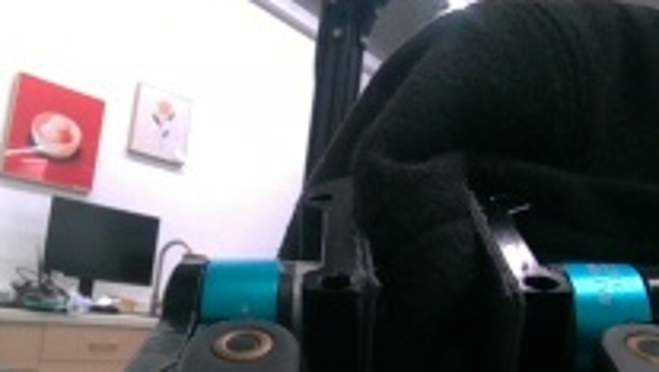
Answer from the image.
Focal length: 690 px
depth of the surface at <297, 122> The surface at <297, 122> sits about 5.09 meters away.
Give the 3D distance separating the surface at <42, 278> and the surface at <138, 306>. Estimated: 0.58 meters.
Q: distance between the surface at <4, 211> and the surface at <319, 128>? Somewhere around 2.31 meters.
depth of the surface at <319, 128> I'd say 1.59 meters.
